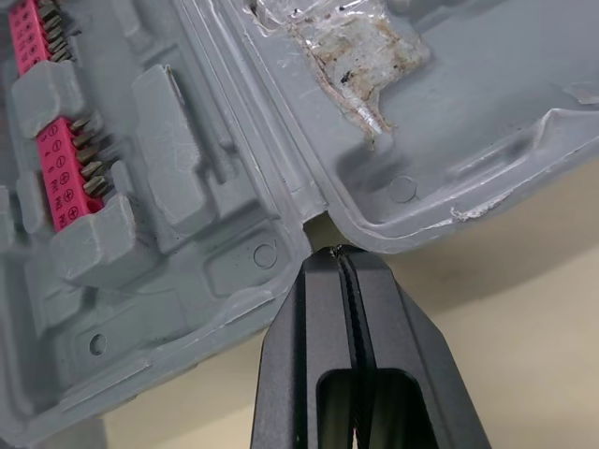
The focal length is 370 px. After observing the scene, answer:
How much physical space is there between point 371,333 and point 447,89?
8.0cm

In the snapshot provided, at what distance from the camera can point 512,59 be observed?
0.341ft

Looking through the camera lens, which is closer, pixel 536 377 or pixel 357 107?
pixel 536 377

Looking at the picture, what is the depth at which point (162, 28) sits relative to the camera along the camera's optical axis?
0.155 meters

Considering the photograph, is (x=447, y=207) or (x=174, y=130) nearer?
(x=447, y=207)

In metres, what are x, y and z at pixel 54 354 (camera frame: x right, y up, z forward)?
(-0.088, -0.047, 0.130)

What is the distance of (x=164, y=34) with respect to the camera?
0.153m

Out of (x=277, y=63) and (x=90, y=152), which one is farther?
(x=90, y=152)

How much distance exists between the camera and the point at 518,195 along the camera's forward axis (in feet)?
0.262

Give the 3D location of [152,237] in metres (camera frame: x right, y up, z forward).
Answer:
(-0.051, -0.004, 0.125)

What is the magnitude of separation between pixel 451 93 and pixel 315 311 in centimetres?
8.0

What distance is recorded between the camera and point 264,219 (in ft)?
0.376

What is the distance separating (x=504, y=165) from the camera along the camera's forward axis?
9.4cm

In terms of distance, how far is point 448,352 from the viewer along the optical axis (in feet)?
0.211

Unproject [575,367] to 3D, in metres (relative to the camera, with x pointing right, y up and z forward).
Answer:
(0.068, -0.035, 0.090)

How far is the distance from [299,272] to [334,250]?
0.016 meters

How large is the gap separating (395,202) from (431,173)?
0.044ft

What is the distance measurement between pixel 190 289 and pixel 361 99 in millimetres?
82

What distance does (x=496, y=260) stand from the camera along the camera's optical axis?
0.100 m

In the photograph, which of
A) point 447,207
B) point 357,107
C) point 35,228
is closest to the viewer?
point 447,207

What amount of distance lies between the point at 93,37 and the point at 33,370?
0.474ft

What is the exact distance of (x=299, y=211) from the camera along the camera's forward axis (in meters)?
0.099

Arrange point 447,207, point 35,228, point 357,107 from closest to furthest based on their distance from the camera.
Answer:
point 447,207, point 357,107, point 35,228
